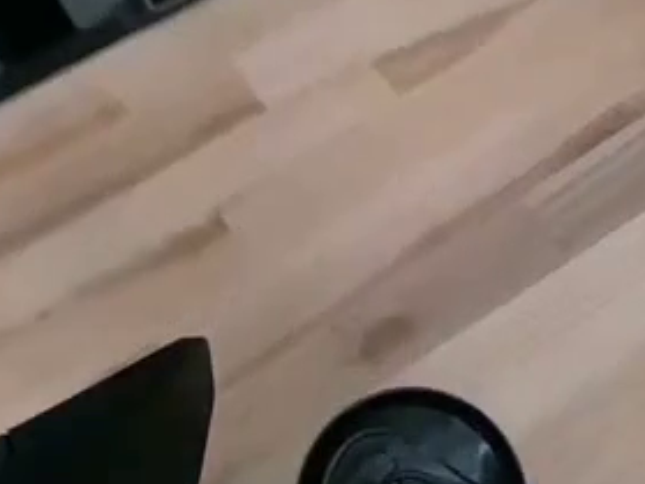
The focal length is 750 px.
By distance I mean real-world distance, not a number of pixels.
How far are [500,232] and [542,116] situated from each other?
0.265ft

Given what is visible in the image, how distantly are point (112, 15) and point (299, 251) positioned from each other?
0.201m

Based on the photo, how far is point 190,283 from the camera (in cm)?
41.7

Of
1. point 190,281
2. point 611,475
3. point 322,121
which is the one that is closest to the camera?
point 611,475

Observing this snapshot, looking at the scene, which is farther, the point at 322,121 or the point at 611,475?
the point at 322,121

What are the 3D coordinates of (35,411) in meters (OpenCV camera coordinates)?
(-0.143, 0.085, 0.400)

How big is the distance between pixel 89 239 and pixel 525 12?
0.297 meters

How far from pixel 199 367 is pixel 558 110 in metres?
0.381

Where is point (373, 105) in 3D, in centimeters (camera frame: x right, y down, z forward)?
(3.2, -8.2, 44.9)

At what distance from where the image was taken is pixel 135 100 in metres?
0.467

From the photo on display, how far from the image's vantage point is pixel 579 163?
0.420 meters

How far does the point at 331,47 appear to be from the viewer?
0.469 m

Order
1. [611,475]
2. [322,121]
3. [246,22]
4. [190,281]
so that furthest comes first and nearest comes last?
[246,22], [322,121], [190,281], [611,475]

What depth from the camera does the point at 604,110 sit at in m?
0.432

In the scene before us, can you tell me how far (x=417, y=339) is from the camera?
1.286 feet

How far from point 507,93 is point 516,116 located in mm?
17

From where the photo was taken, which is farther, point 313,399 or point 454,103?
point 454,103

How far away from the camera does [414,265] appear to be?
1.337 feet

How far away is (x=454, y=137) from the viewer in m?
0.436

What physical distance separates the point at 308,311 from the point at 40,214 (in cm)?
16.4

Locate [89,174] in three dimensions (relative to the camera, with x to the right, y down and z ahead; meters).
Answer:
(-0.132, -0.039, 0.450)

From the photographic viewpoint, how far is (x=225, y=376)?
0.396 metres
